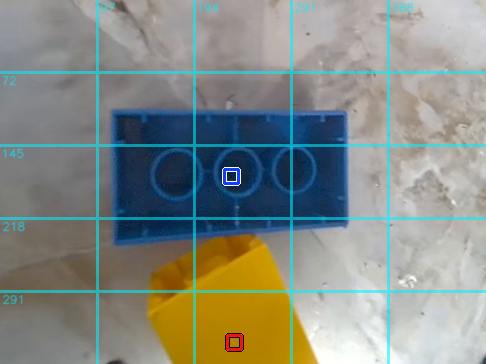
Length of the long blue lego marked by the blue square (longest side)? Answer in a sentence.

The length of the long blue lego marked by the blue square is about 6.4 centimetres.

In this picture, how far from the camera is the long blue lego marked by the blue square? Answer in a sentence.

The distance from the camera to the long blue lego marked by the blue square is 12.1 centimetres.

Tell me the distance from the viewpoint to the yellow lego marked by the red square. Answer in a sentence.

The camera depth at the yellow lego marked by the red square is 11.0 centimetres.

